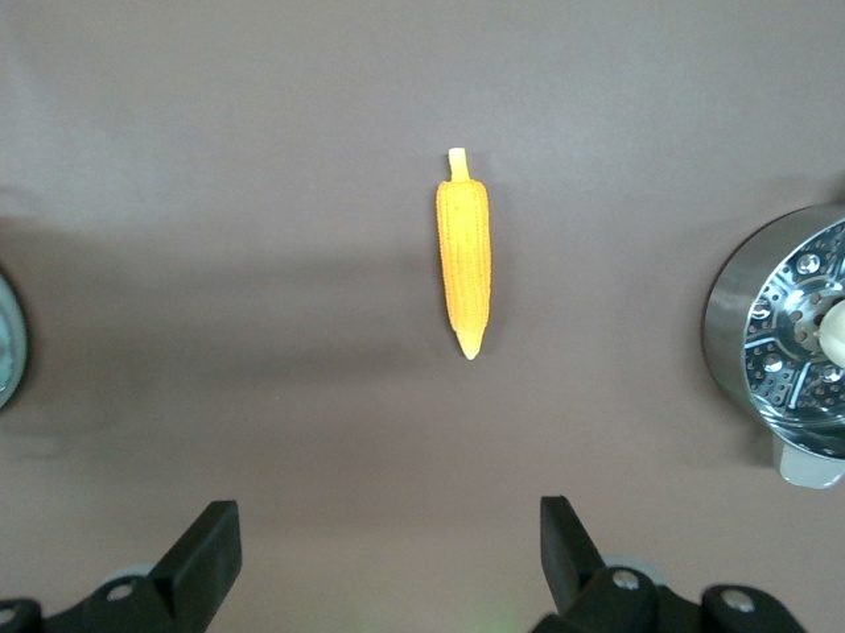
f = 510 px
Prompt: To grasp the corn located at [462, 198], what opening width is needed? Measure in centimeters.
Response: 4.8

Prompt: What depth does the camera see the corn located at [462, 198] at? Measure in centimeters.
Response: 48.5

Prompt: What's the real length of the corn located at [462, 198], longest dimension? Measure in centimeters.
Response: 21.3

